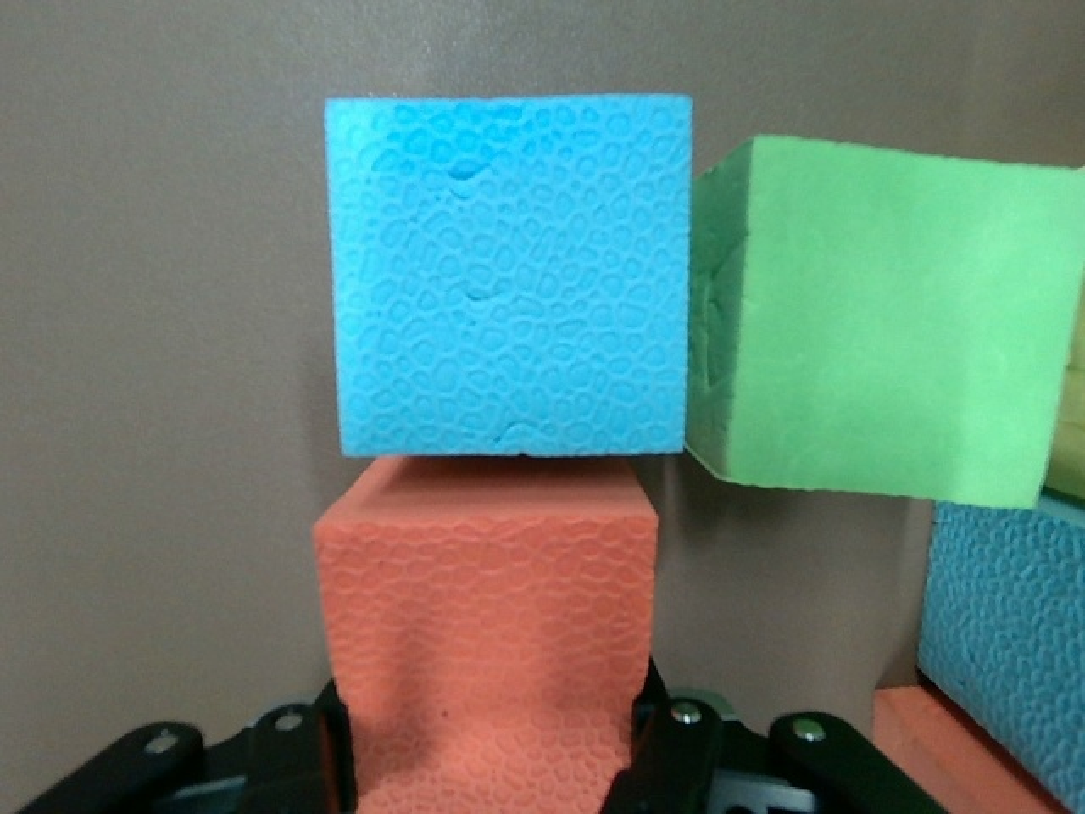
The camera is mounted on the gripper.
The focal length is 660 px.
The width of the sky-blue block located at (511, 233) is 6 centimeters.
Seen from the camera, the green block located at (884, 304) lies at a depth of 11 centimeters.
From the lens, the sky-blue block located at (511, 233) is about 11 centimeters away.
